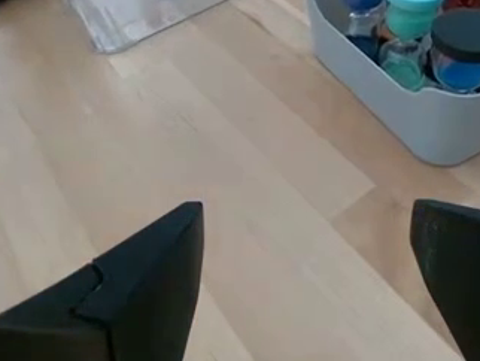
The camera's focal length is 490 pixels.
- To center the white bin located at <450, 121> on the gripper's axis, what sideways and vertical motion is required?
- right 10.7 centimetres, down 4.2 centimetres
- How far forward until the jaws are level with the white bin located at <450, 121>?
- 20.4 centimetres
